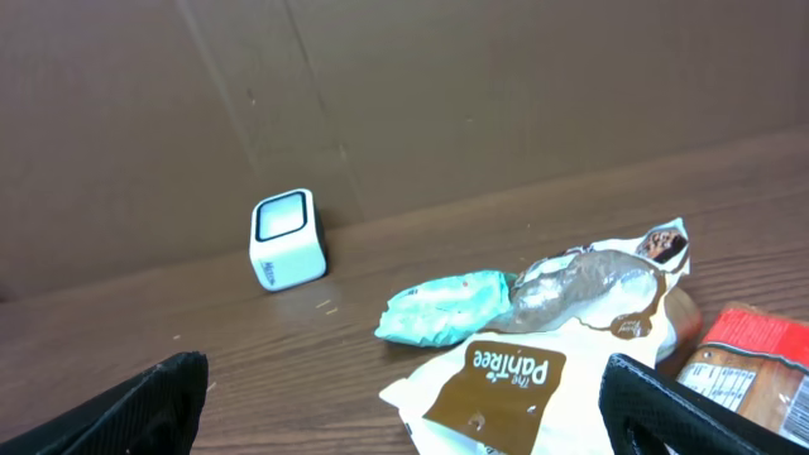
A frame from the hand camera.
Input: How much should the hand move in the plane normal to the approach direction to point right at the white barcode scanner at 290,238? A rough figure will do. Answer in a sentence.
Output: Shift 14cm left and 16cm down.
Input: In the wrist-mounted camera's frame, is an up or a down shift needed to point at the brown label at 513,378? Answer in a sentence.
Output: Move the hand down.
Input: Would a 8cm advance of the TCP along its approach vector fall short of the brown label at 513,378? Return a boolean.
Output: true
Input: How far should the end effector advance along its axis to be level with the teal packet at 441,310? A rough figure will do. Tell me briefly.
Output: Looks like 23cm.
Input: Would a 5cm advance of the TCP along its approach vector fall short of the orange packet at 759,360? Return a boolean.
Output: true
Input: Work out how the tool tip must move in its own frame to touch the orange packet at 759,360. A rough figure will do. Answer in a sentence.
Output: You'd move 20cm right, 10cm down and 11cm forward.
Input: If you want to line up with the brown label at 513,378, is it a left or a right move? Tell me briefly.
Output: Looks like right.
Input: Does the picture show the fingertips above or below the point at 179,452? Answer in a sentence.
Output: In the picture, the fingertips are above the point at 179,452.
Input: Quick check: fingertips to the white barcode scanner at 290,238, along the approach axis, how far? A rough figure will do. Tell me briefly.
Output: 39cm ahead.
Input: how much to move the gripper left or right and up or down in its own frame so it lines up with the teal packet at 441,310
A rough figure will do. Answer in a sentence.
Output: Move 4cm right and 15cm down.
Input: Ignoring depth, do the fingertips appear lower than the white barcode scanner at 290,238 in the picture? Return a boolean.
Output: True.
